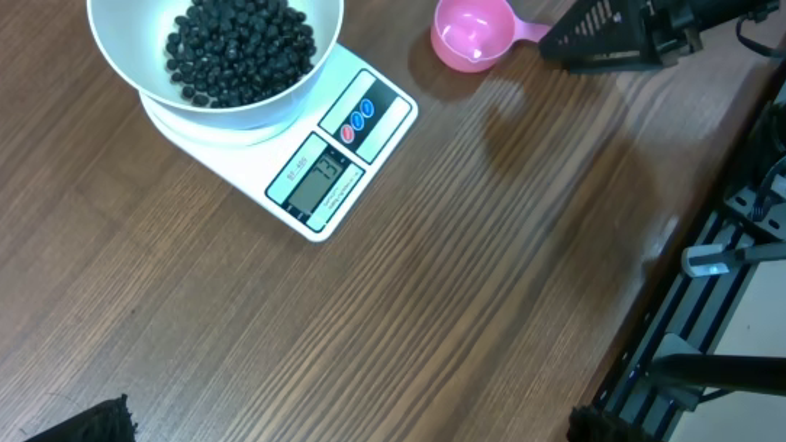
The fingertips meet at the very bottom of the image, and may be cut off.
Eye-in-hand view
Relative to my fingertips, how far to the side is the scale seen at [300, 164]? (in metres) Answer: 0.050 metres left
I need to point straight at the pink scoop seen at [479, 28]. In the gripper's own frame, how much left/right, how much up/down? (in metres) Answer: 0.105 metres right; 0.076 metres up
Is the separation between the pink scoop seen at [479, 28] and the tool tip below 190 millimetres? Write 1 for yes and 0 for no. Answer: 0
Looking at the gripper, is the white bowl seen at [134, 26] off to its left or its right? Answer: left
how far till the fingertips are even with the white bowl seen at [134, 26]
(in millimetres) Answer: 309 millimetres
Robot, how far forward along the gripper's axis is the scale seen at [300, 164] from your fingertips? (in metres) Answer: 0.304 metres
